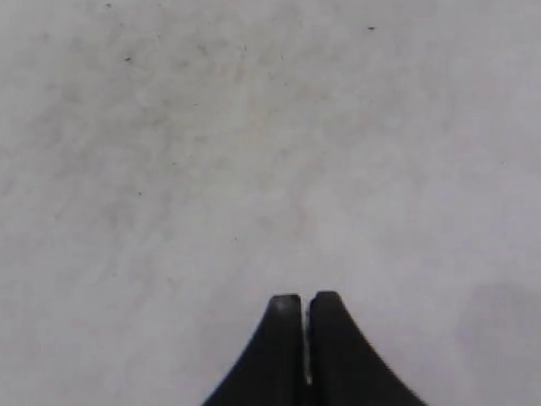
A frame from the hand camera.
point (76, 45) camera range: 362 millimeters
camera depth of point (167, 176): 283 millimeters
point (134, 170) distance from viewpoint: 293 millimeters
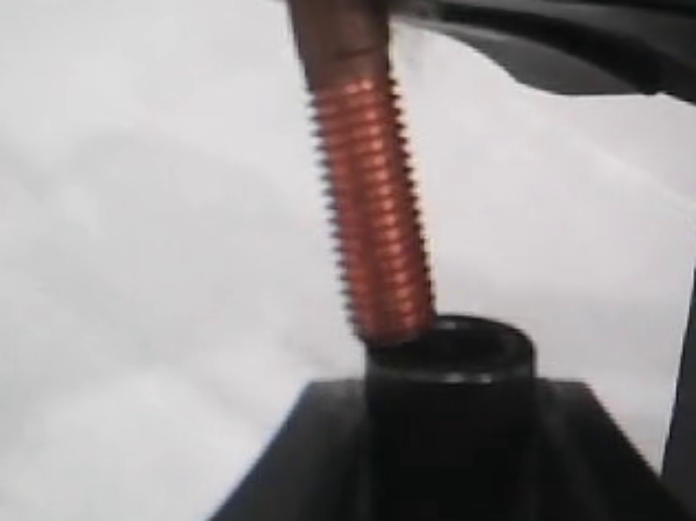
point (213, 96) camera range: 588 millimeters
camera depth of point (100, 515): 381 millimeters
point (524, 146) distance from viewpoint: 694 millimeters
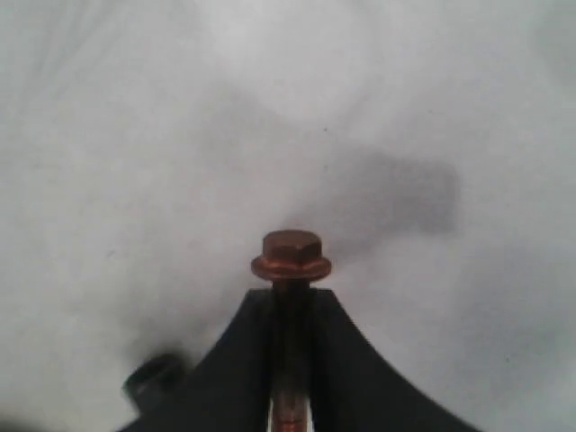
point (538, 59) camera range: 145 millimeters
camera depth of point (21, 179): 123 millimeters
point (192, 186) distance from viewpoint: 131 millimeters
